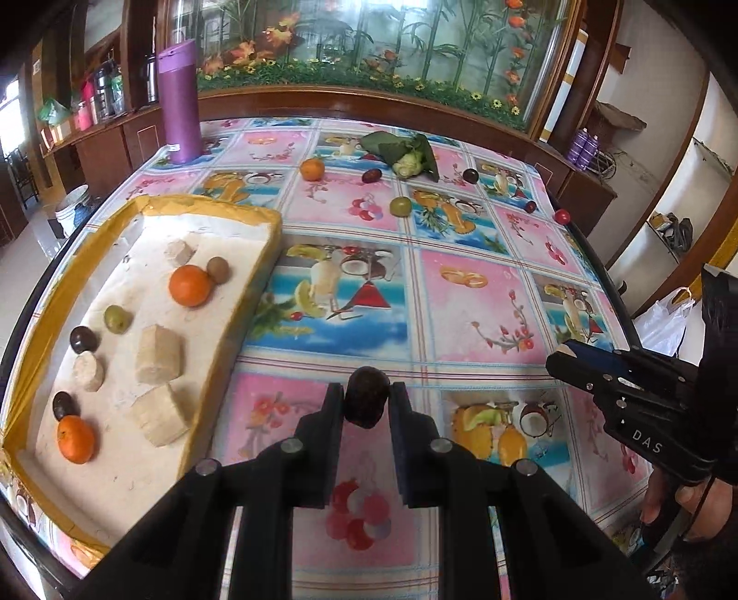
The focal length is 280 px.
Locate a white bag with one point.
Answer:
(664,323)

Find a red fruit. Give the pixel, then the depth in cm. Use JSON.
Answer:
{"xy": [562, 216], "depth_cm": 40.3}

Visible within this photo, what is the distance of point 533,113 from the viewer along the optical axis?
91.9cm

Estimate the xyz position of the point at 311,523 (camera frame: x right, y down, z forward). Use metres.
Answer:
(-0.031, 0.120, 0.132)

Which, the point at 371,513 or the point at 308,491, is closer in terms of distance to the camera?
the point at 308,491

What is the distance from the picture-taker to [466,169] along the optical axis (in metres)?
0.409

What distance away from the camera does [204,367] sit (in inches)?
6.92

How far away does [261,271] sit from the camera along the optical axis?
0.652 ft

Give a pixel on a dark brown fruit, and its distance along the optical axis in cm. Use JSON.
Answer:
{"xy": [368, 402], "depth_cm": 11.4}

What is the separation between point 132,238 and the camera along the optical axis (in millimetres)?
221

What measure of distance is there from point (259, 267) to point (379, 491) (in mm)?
171

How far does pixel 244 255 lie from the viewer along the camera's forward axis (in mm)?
239

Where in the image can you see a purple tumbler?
(179, 102)

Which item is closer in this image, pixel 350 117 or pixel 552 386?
pixel 552 386

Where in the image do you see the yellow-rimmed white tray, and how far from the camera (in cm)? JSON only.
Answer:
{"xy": [240, 300], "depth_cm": 16.7}

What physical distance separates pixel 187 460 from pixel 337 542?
0.317 feet

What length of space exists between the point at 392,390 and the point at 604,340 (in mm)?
325

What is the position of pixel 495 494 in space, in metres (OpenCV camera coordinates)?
(0.035, 0.047, 0.059)

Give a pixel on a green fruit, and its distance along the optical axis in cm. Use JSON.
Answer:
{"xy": [400, 206], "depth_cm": 30.2}

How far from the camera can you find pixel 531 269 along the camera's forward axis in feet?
1.000

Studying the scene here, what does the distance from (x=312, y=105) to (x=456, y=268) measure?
1.126 meters

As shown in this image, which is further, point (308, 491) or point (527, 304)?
point (527, 304)

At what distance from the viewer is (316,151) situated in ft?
1.322
